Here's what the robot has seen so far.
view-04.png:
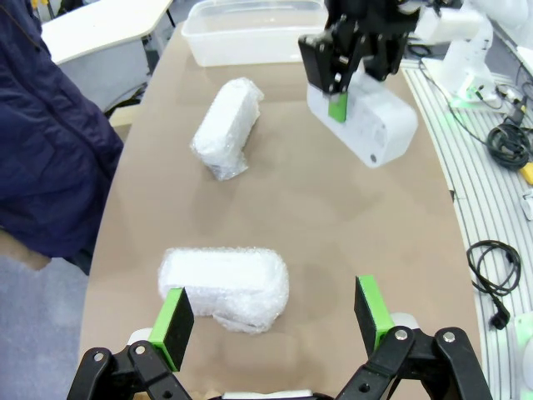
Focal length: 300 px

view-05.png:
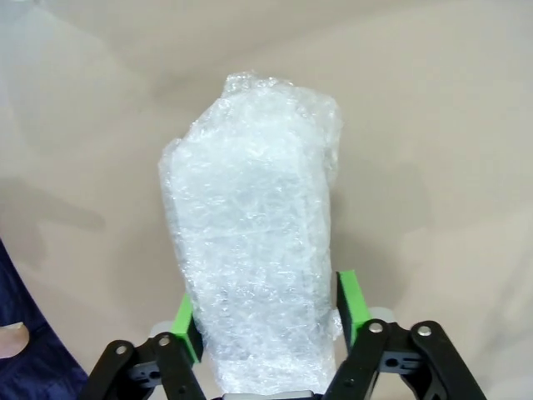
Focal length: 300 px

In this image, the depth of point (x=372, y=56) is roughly 15.6 cm.
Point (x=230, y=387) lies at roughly 12.1 cm from the camera.
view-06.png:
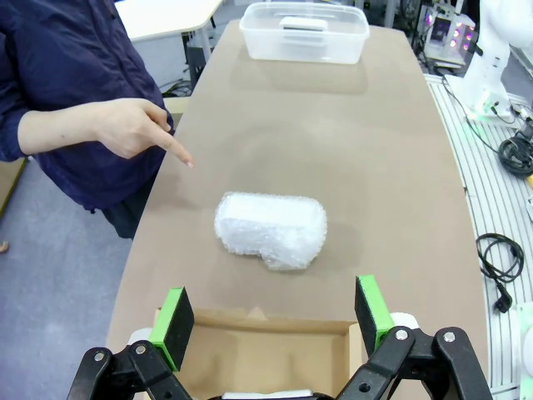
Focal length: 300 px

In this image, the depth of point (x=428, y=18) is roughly 213.1 cm.
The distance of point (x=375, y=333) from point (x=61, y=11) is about 60.2 cm.
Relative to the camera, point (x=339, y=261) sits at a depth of 45.3 cm.
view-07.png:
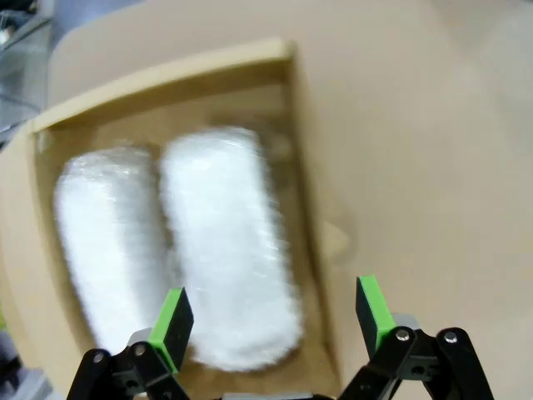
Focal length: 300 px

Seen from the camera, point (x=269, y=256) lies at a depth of 17.6 cm.
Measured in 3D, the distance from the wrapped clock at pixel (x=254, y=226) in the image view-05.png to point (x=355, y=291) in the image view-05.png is 5.4 cm.
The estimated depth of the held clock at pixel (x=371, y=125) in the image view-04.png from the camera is 28.6 cm.
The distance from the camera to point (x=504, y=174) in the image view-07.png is 23.8 cm.
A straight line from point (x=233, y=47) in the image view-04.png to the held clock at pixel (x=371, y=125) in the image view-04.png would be 44.5 cm long.
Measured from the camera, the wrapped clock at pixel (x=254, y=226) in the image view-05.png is 10.0 cm away.
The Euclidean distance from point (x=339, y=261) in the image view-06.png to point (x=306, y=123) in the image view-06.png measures 30.1 cm.
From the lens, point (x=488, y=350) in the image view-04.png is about 43.5 cm away.
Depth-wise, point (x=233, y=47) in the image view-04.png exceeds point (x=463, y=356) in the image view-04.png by 52.3 cm.
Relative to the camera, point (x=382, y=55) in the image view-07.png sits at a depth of 23.2 cm.
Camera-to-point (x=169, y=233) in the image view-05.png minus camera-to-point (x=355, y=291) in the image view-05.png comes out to 6.4 cm.
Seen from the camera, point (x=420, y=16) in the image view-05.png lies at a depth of 14.7 cm.
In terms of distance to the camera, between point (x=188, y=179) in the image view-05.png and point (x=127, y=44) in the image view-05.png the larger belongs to point (x=127, y=44) in the image view-05.png.
